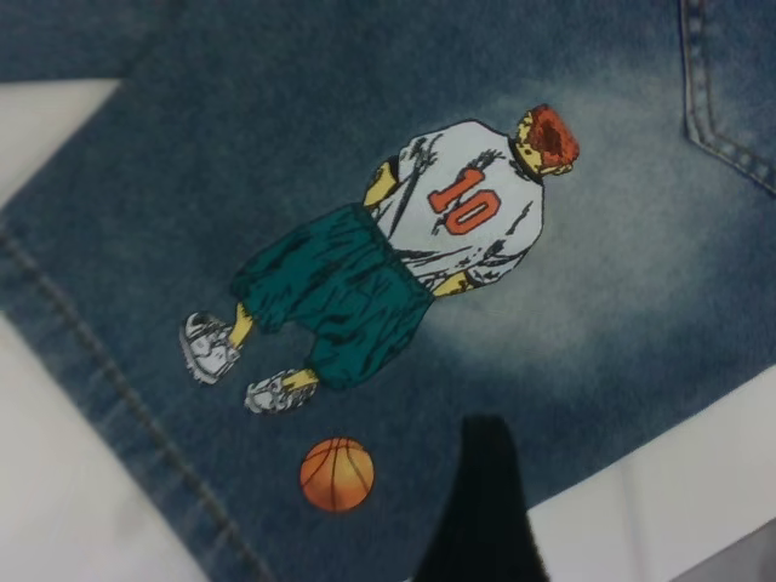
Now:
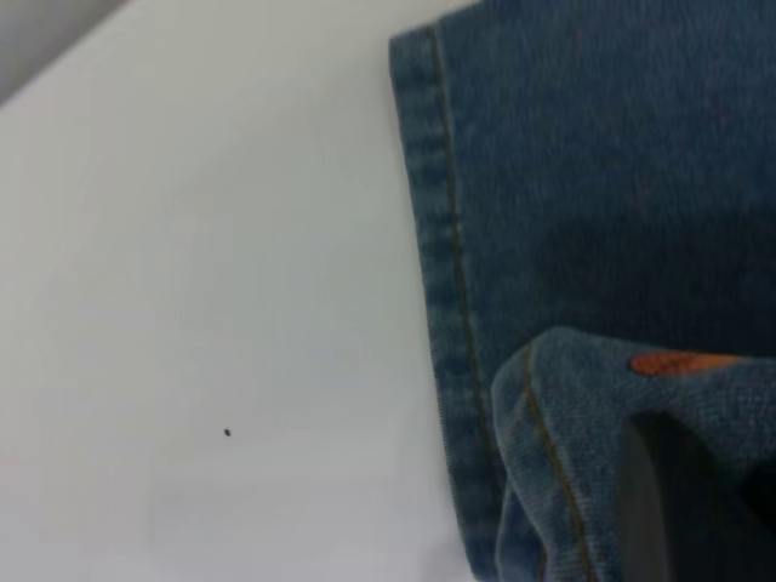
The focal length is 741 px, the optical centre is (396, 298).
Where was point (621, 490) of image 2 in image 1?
on the gripper
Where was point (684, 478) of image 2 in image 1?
on the gripper
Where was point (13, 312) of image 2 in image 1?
out of view
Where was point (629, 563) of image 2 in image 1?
on the gripper
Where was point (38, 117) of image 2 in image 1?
out of view
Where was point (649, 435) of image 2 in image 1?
on the gripper
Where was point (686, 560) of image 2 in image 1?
on the gripper
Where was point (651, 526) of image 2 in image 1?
on the gripper
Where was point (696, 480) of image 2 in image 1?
on the gripper
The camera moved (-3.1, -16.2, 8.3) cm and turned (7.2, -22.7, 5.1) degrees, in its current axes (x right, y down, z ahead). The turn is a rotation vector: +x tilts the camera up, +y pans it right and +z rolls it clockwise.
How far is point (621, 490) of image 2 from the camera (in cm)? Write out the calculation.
Same point in image 1: it moves with the camera, so can't triangulate
Estimated depth ≈ 12.4 cm
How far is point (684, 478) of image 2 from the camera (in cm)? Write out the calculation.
Same point in image 1: it moves with the camera, so can't triangulate
Estimated depth ≈ 10.3 cm
